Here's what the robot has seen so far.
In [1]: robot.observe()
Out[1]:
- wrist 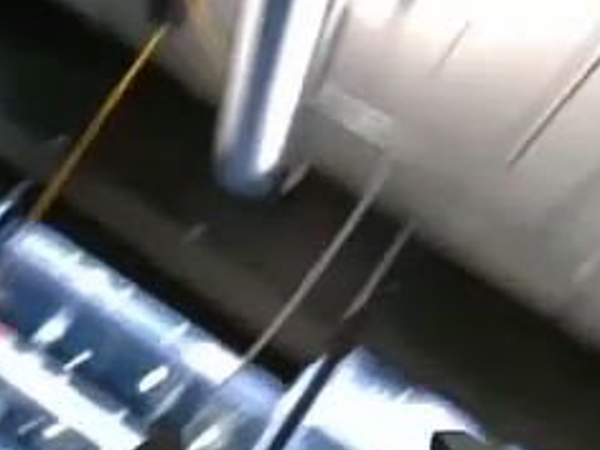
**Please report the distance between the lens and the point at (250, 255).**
Around 3.62 m.

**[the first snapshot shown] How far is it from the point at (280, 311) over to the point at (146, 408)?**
Around 0.71 m.

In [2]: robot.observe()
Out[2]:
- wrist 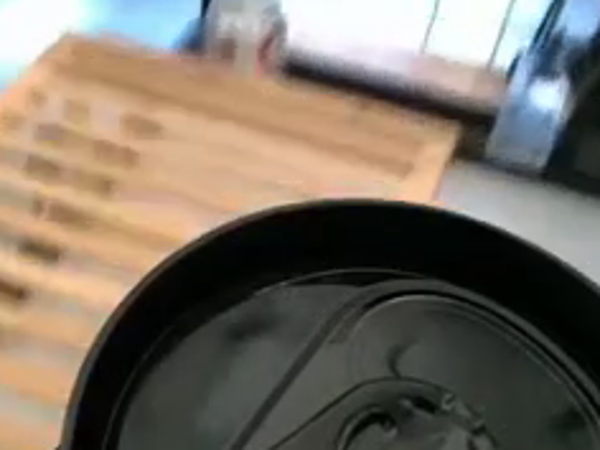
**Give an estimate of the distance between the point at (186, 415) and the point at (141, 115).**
Around 0.41 m.

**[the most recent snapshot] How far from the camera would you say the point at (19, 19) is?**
Around 2.59 m.

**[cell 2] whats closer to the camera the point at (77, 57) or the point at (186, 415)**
The point at (186, 415).

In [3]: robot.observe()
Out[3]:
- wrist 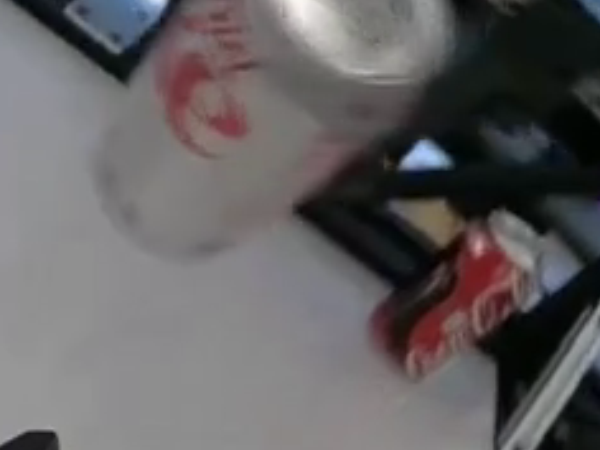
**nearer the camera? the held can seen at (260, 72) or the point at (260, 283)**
The held can seen at (260, 72).

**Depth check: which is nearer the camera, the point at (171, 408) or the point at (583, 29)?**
The point at (583, 29).

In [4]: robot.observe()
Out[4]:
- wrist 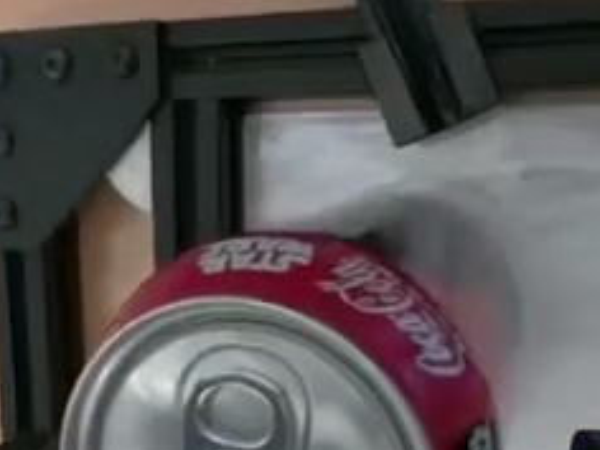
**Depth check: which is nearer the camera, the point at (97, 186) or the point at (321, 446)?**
The point at (321, 446).

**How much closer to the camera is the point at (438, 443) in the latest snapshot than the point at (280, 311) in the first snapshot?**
3.41 m.

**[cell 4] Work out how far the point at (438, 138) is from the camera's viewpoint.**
Around 0.22 m.

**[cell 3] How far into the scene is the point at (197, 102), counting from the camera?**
Around 0.22 m.

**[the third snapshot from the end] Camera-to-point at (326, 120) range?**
Around 0.49 m.

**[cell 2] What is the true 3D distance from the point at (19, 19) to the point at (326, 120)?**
Around 2.36 m.

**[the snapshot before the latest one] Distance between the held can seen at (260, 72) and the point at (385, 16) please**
Around 0.04 m.

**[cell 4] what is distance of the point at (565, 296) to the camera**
Around 0.22 m.

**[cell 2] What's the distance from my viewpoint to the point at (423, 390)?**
Around 0.08 m.

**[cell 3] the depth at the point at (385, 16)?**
Around 0.22 m.

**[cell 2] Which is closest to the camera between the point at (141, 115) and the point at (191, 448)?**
The point at (191, 448).

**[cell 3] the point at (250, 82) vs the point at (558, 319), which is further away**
The point at (558, 319).

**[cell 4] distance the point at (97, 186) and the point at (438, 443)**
Around 0.13 m.

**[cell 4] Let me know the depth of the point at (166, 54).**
Around 0.23 m.

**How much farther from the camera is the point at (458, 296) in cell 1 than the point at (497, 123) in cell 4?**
3.51 m.

